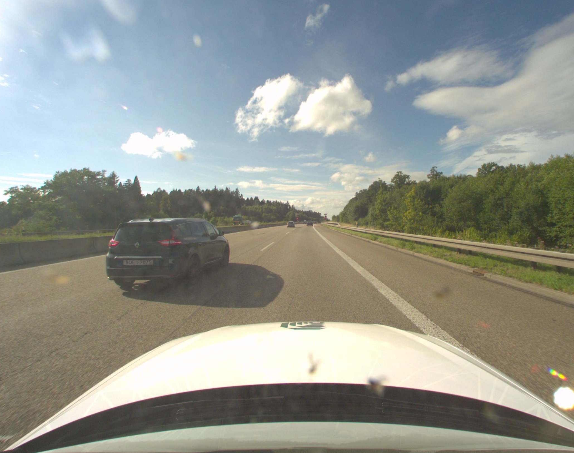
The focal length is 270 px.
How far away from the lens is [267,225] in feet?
239

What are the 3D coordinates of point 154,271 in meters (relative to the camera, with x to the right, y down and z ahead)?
(-2.33, 0.78, 4.89)

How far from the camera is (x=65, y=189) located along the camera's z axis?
82626mm

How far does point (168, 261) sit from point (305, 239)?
16.5 m

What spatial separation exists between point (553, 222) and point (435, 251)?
37.0 metres

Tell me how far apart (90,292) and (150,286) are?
801 millimetres

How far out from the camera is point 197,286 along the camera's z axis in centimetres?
647

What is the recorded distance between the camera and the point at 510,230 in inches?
1142

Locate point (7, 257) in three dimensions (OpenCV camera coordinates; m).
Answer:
(-10.07, 1.09, 10.23)

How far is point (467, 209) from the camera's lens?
146ft

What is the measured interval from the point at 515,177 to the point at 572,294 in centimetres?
5542

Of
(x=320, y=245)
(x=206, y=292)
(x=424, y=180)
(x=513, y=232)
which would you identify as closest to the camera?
(x=206, y=292)

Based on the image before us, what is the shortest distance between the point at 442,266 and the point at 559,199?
3896 centimetres

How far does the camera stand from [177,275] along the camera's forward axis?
18.8 ft

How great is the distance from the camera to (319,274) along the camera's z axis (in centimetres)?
755

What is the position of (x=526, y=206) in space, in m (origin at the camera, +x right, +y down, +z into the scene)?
(32.15, -2.71, 34.67)

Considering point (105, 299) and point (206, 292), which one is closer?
point (105, 299)

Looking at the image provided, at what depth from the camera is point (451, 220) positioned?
144 ft

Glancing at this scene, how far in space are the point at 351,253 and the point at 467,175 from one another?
72.1 meters

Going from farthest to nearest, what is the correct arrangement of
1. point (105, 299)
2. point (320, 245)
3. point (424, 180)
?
point (424, 180) → point (320, 245) → point (105, 299)

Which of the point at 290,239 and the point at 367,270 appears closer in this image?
the point at 367,270

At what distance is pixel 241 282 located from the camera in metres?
6.64

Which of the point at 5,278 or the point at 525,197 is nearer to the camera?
the point at 5,278
